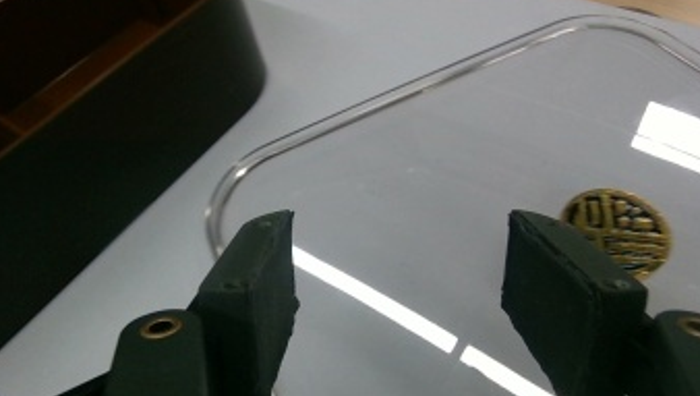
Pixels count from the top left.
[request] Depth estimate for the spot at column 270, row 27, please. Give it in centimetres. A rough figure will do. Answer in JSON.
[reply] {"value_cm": 29}
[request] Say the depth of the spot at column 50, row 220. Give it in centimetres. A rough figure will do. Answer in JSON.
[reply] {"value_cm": 18}
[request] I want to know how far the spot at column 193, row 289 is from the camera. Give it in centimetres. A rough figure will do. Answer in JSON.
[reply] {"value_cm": 19}
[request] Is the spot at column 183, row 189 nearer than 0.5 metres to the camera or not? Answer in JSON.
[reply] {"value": true}
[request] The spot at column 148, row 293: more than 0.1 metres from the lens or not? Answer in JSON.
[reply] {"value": true}
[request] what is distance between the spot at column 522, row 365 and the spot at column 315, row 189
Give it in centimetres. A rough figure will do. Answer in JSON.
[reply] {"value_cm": 11}
